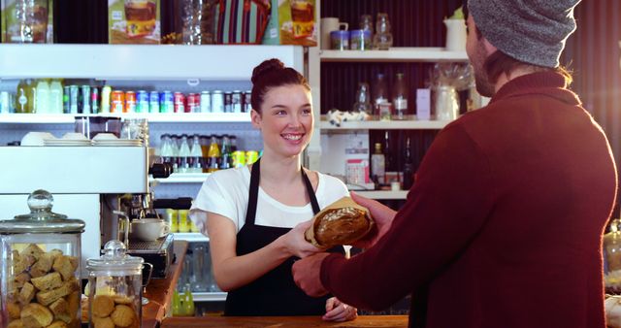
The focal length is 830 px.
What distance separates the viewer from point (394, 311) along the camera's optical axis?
4715mm

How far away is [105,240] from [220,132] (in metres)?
2.86

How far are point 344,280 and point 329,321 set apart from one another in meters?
0.85

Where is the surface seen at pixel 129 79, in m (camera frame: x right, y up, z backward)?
(-1.09, 0.51, -4.97)

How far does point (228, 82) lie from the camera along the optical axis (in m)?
5.25

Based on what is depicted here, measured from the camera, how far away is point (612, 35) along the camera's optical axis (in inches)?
199

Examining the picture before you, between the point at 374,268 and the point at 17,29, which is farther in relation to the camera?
the point at 17,29

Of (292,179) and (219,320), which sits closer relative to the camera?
(219,320)

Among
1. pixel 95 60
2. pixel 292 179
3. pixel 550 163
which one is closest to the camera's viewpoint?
pixel 550 163

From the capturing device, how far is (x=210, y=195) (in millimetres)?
2479

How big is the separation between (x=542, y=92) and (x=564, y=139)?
0.31ft

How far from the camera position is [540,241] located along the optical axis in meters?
1.30

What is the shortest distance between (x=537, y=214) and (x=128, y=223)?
1.69 m

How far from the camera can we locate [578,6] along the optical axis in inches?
212

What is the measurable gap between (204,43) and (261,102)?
8.23 ft

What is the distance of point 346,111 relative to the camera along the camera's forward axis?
5.70 metres

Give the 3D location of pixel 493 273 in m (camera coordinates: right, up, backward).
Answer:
(0.29, -0.17, -1.30)

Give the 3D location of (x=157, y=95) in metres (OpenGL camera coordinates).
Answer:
(-0.92, 0.41, -4.99)

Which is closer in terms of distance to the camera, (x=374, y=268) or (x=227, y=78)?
(x=374, y=268)

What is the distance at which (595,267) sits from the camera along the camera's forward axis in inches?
54.1

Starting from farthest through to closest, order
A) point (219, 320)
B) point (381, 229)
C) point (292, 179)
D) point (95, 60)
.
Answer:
point (95, 60)
point (292, 179)
point (219, 320)
point (381, 229)

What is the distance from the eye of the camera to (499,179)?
127cm

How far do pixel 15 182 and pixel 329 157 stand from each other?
10.8 feet
